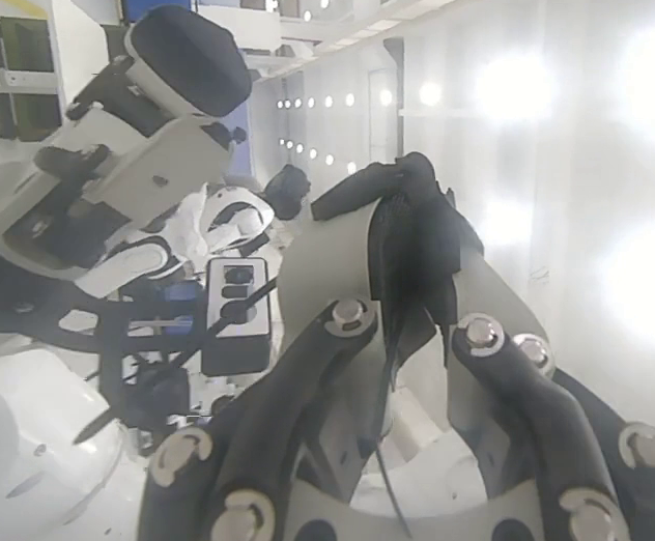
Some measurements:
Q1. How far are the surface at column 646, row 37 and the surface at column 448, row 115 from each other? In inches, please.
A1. about 105.6 inches

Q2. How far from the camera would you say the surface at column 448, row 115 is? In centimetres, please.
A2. about 586.5 centimetres

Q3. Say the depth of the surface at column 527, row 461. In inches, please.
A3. about 2.9 inches

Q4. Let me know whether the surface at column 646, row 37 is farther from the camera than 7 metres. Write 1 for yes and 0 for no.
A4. 0

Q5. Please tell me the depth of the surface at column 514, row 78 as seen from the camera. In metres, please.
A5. about 4.889 metres

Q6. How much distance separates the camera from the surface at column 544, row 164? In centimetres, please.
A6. about 470.3 centimetres

